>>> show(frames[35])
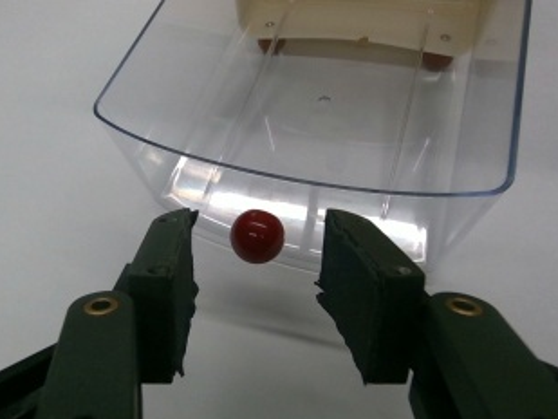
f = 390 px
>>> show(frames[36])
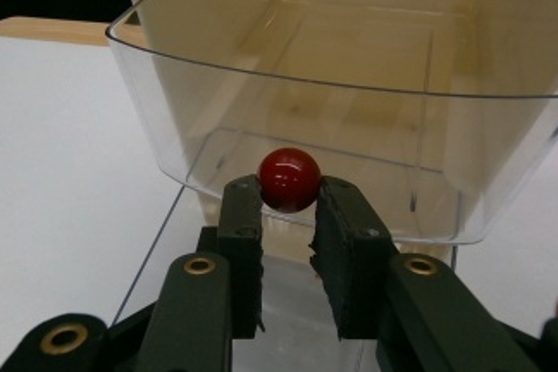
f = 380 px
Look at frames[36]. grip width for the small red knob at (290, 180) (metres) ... 0.017
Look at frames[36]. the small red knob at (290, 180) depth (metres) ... 0.103
